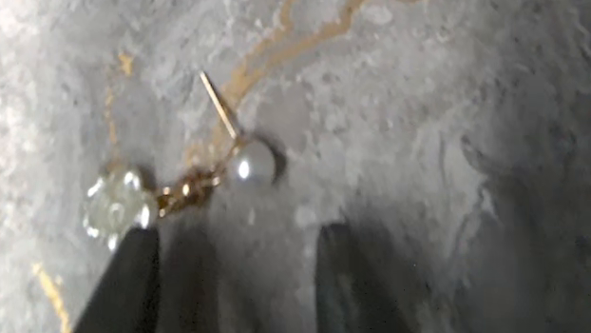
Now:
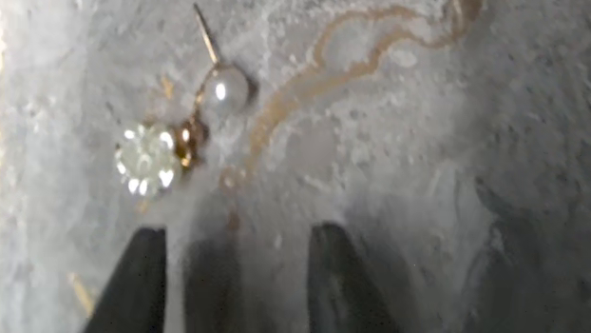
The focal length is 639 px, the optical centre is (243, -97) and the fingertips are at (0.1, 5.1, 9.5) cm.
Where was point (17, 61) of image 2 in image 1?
out of view
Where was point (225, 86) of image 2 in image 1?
[187, 58]
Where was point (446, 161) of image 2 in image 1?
[428, 121]
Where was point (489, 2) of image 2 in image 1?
out of view
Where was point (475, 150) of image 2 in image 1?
[460, 108]
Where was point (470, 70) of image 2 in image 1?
[451, 23]
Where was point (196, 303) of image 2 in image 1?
[171, 289]
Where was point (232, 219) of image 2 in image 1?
[201, 197]
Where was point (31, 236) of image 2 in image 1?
out of view
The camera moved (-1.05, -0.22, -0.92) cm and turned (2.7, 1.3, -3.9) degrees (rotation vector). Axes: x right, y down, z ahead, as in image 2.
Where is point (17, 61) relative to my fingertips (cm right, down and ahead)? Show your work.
Match in image 1: out of view, so can't triangulate
Depth by eye ≈ 11.6 cm
Right of the camera ≈ -4.1 cm
Down from the camera ≈ 2.7 cm
From the fingertips = (right, down, depth) − fingertips = (-4.1, 2.7, 11.6) − (0.1, 5.1, 9.5) = (-4.2, -2.4, 2.1) cm
Between the fingers? no
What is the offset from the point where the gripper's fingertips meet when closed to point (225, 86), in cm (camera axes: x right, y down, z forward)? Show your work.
Match in image 1: (187, 58)
Lens distortion: small
Corrected for the turn = (187, 58) rotated by (-2.7, -1.3, 3.9) degrees = (160, 86)
Parallax in x = 160 − 225 = -65 px
Pixels from centre = 160 − 243 = -83 px
Depth = (focal length × move right − pixels from centre × move ahead) ÷ parallax = (639 × (-1.05) − (-83) × (-0.92)) ÷ (-65) = (-670.95 − 76.36) ÷ (-65) = -747.31 ÷ (-65) = 11.5 cm
Right of the camera ≈ -0.3 cm
Down from the camera ≈ 3.1 cm
From the fingertips = (right, down, depth) − fingertips = (-0.3, 3.1, 11.5) − (0.1, 5.1, 9.5) = (-0.4, -2.0, 2.0) cm
Between the fingers? no
